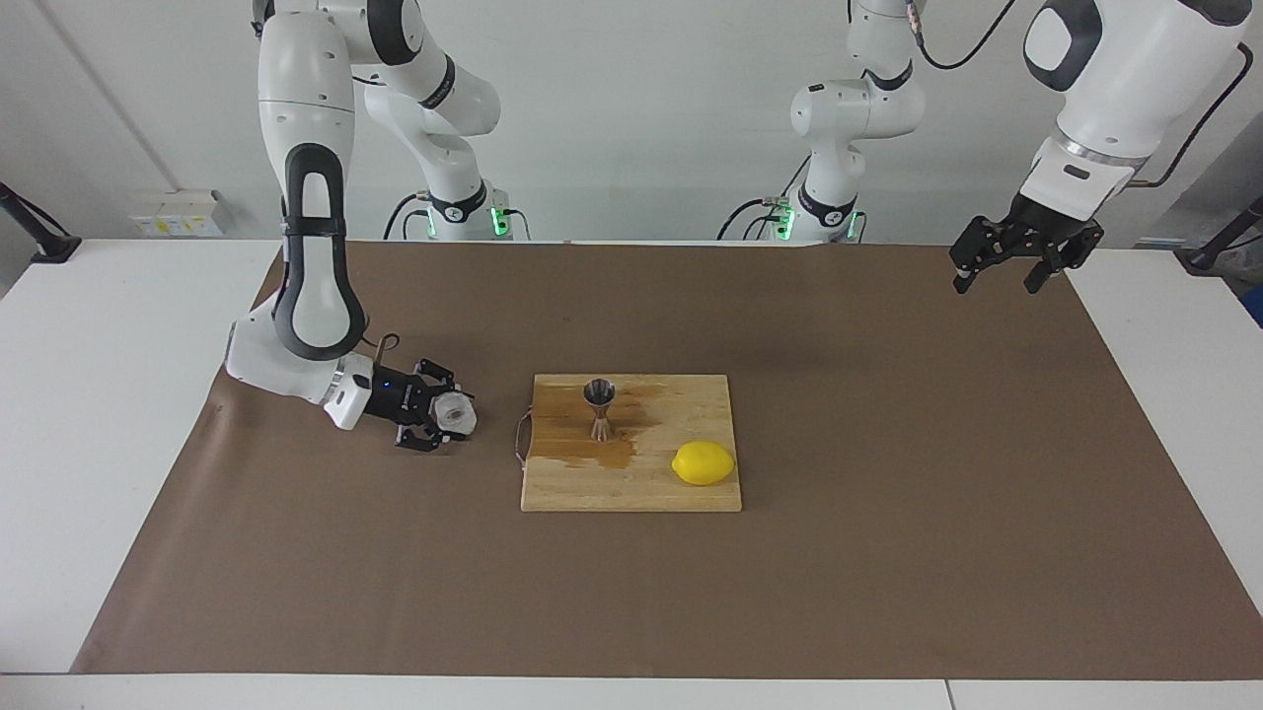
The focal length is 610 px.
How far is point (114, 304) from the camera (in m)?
1.133
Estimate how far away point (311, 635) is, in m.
0.804
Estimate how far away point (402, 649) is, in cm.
79.4
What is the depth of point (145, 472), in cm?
93.6
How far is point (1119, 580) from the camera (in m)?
0.866
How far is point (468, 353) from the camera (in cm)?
107.7
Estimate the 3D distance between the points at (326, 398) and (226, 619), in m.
0.320
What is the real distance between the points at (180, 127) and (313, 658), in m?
1.614
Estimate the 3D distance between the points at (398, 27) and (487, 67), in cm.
87.0
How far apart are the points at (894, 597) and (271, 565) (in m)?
0.875
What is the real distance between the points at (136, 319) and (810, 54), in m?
1.610
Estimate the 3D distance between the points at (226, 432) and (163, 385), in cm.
17.4
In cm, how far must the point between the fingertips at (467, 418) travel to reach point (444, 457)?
7.2
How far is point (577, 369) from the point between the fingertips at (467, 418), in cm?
20.5
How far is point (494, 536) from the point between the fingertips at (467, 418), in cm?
20.9
